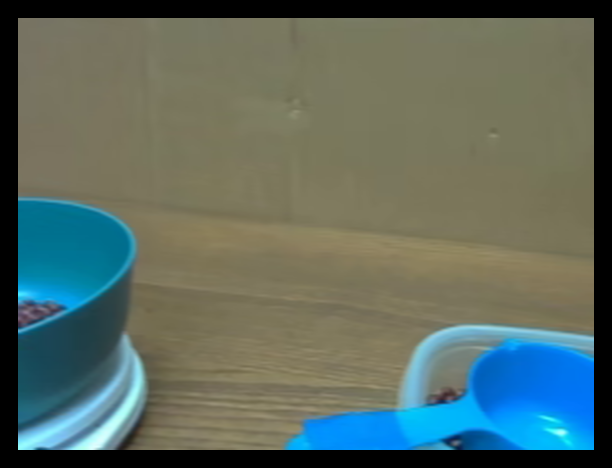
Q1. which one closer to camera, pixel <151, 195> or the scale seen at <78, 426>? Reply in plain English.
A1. The nearer one is the scale seen at <78, 426>.

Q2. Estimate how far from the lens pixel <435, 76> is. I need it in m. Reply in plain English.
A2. Around 0.555 meters.

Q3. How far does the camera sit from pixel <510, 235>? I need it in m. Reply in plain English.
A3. Approximately 0.589 meters.

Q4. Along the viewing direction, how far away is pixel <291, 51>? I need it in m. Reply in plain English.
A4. Its depth is about 0.585 meters.

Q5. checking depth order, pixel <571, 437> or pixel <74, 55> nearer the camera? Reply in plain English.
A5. Pixel <571, 437>.

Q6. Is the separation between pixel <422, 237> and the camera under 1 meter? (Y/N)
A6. Y

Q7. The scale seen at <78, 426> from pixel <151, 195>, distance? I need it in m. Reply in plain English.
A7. 0.385 meters

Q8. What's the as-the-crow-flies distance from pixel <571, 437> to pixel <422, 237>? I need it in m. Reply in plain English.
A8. About 0.334 meters, straight-line.

